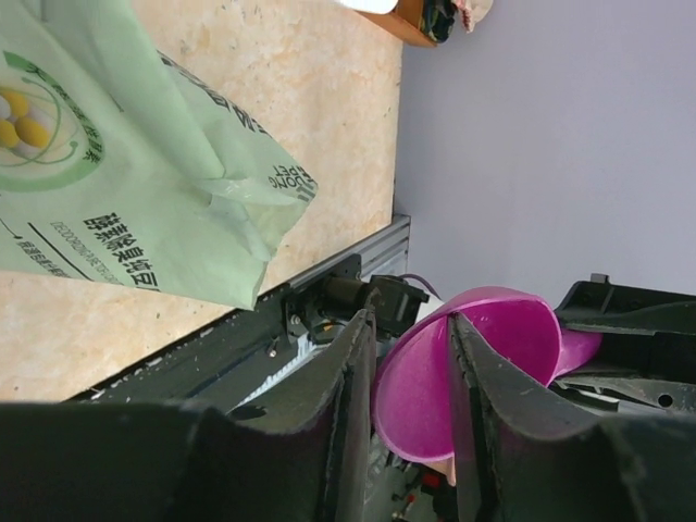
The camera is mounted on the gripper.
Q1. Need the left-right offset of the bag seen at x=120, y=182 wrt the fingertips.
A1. 10.2 centimetres left.

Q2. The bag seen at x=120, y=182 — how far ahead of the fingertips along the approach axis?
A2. Approx. 4.4 centimetres.

